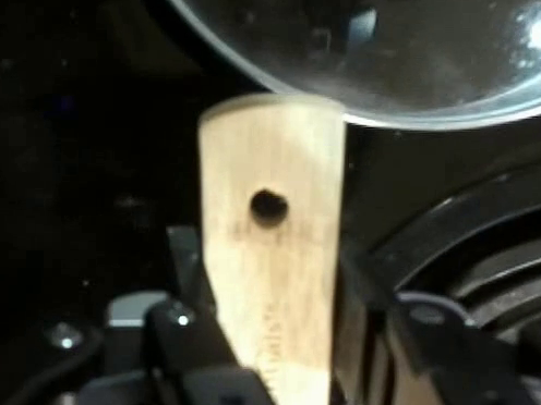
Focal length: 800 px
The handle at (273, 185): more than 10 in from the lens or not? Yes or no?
no

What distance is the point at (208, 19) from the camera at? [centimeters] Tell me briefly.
The estimated depth of the point at (208, 19) from the camera is 24.0 cm.

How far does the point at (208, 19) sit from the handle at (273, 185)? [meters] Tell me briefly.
The real-world distance between the handle at (273, 185) and the point at (208, 19) is approximately 0.096 m.

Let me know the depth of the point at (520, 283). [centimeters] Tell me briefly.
The camera sees the point at (520, 283) at a depth of 28.9 cm.

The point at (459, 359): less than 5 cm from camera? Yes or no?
no

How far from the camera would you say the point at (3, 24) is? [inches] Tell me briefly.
The depth of the point at (3, 24) is 10.2 in.

